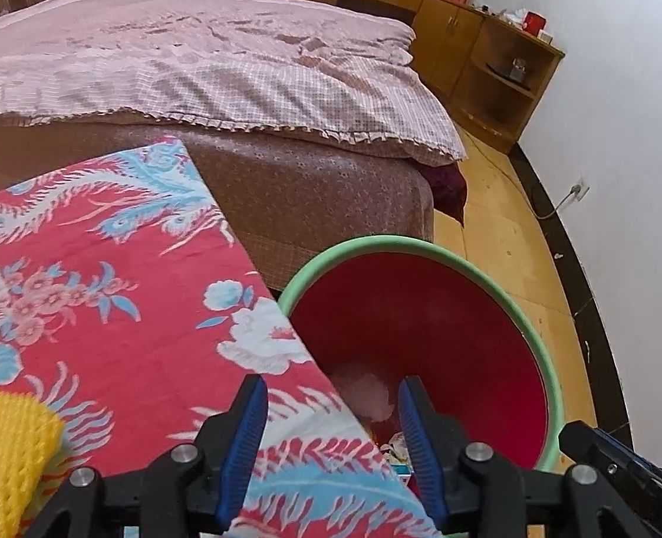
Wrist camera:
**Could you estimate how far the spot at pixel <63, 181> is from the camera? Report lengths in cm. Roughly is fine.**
26 cm.

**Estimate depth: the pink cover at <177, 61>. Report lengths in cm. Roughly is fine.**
59 cm.

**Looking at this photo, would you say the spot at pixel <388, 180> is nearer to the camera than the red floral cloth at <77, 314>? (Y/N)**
N.

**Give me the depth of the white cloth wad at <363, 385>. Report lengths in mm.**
440 mm.

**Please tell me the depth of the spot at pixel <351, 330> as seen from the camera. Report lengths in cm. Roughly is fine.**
37 cm.

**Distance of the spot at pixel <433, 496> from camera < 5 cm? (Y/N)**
N.

